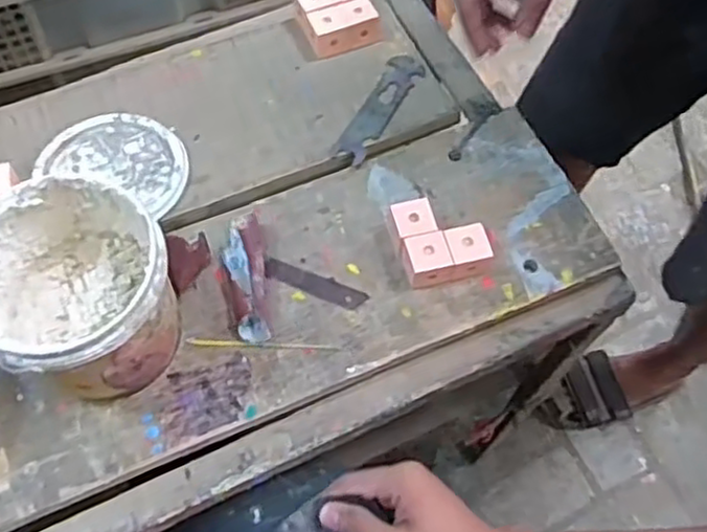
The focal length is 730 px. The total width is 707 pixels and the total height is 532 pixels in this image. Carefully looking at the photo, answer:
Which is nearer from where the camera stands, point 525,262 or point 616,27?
point 525,262

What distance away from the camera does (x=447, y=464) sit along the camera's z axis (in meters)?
1.130

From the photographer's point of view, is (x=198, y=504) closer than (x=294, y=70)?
Yes

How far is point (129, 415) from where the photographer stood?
530mm

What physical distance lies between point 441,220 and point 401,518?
0.795 feet

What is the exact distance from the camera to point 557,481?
3.850ft

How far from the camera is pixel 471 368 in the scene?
0.580 metres

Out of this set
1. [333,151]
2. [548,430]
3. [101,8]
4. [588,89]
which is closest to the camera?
[333,151]

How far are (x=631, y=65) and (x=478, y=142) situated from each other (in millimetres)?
195

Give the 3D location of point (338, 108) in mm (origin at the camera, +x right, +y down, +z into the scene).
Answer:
(-14, -143, 665)

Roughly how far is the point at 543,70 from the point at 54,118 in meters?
0.498

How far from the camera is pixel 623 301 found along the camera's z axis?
0.606 metres

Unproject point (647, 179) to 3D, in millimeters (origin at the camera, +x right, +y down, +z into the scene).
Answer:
(579, -170, 1442)

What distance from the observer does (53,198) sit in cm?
48.9

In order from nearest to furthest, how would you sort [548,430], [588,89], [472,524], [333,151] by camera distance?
[472,524], [333,151], [588,89], [548,430]

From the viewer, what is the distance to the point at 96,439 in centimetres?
52.3

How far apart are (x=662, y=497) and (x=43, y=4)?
3.683 ft

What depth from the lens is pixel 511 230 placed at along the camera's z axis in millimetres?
604

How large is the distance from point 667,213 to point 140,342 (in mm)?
1216

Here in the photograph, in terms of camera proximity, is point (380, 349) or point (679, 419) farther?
point (679, 419)

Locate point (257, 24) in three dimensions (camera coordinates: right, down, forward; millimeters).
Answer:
(-95, -240, 730)

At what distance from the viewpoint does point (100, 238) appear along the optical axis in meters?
0.532

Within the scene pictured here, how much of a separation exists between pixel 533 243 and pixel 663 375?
654 mm
